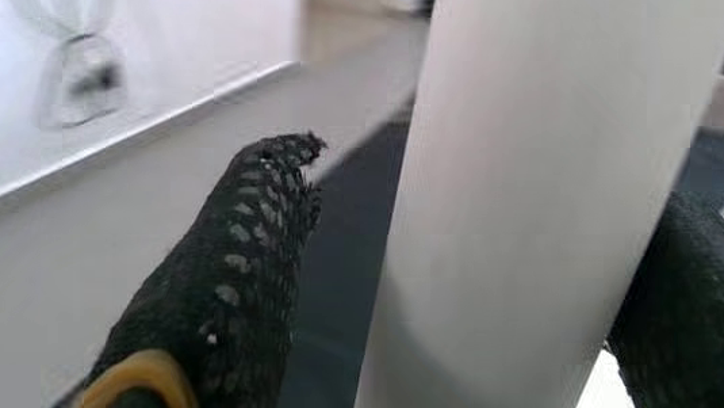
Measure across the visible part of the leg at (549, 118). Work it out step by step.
Physical size ≈ 3.3 cm
Edges: (417, 91), (687, 146)
Size in the image = sqrt((687 - 417)^2 + (146 - 91)^2) = 276 px
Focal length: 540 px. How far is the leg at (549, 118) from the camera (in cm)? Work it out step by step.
Distance = focal length * physical size / size in the image = 540 * 3.3 / 276 = 6.5 cm
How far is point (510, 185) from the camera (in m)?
0.063
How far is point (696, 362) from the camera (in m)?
0.062
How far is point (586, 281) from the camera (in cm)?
6.7
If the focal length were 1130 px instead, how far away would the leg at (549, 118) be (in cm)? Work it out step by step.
Distance = focal length * physical size / size in the image = 1130 * 3.3 / 276 = 13.5 cm
